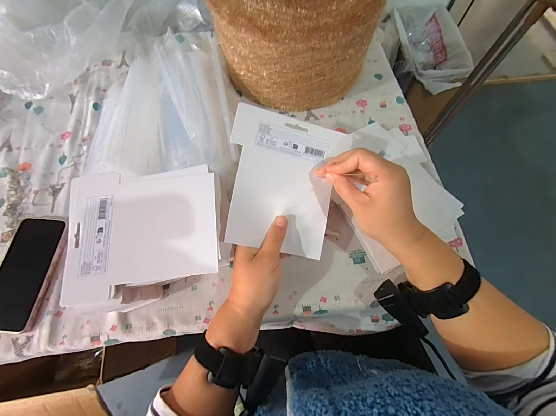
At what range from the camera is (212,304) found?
349 mm

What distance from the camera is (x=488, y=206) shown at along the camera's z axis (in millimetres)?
1312

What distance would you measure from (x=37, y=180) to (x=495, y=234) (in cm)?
178.6

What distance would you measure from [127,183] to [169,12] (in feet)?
1.500

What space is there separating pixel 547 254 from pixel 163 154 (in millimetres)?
1679

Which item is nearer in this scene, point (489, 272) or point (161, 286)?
point (161, 286)

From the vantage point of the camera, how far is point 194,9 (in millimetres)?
538

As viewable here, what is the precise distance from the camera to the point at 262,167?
1.084 ft

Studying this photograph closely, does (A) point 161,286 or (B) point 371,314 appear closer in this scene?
(A) point 161,286

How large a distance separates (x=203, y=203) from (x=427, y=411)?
0.295 meters

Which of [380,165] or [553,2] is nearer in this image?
[380,165]

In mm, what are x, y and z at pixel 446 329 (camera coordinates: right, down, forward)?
(195, 141, 295)

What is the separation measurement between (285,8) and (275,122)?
0.163 meters

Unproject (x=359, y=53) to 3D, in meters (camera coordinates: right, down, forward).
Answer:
(0.133, -0.252, 0.414)

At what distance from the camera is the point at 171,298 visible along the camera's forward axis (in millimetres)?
353

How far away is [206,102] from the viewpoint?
1.455 feet

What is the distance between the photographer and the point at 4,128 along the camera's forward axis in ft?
1.530

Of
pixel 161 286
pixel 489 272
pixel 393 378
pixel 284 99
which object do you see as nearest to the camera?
pixel 393 378

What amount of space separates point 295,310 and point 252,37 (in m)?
0.387

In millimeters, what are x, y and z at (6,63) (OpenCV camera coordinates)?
(-496, -265, 464)

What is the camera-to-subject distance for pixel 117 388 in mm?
1024

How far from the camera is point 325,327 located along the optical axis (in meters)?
0.423

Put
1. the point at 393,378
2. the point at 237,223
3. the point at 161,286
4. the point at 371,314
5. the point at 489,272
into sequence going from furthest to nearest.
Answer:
1. the point at 489,272
2. the point at 371,314
3. the point at 161,286
4. the point at 237,223
5. the point at 393,378
